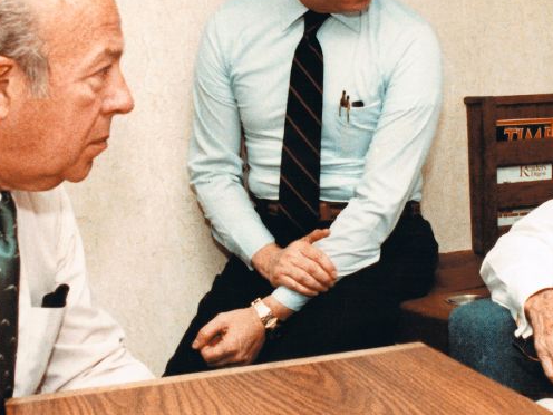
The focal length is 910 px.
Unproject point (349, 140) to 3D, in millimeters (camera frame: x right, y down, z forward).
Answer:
(222, -205, 2737)

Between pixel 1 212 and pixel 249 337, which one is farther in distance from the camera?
pixel 249 337

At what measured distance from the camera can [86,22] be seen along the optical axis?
56.7 inches

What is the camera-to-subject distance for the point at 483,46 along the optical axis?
3.25m

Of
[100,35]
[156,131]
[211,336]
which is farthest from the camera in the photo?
[156,131]

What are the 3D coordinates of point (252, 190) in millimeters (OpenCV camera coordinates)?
(-74, -55, 2842)

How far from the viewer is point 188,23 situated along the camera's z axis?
2.91 m

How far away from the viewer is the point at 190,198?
2.97m

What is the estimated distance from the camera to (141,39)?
2.86 meters

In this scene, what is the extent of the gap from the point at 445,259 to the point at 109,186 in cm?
119

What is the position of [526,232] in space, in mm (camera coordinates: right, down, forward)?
(652, 65, 2346)

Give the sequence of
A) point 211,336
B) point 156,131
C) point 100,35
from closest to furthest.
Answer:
point 100,35 → point 211,336 → point 156,131

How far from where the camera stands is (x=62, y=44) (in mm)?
1427

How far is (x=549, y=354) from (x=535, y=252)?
0.32 meters

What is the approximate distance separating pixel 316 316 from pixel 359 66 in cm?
75

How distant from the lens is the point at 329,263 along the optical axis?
2.50m

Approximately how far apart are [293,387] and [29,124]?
0.61 m

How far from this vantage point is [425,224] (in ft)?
9.37

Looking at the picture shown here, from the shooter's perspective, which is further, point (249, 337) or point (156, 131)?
point (156, 131)

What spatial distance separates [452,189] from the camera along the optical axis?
10.7 ft

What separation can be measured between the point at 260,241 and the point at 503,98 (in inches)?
41.6

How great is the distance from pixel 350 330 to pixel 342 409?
3.81ft
